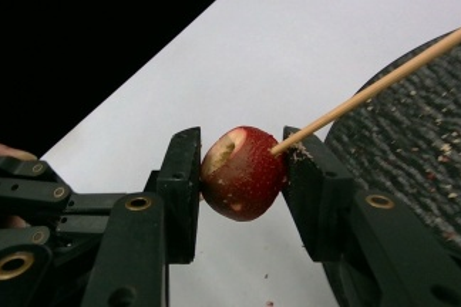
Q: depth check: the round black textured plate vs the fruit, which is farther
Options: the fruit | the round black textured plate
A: the round black textured plate
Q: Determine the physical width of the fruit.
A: 0.026 metres
